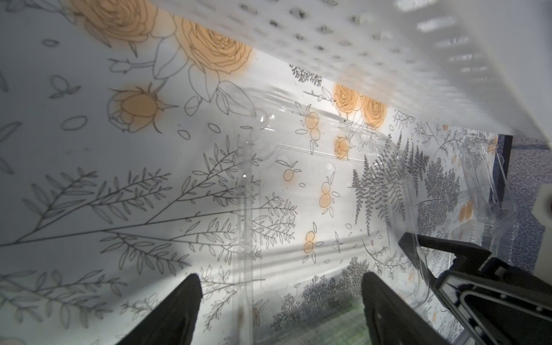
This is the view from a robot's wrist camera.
In this photo, of the spot at x=339, y=266 and the spot at x=120, y=283, the more distant one is the spot at x=339, y=266.
Between the spot at x=107, y=25 and the spot at x=431, y=119, the lens is nearest to the spot at x=107, y=25.
Going straight from the spot at x=109, y=153 to the spot at x=120, y=283 covers 6cm.
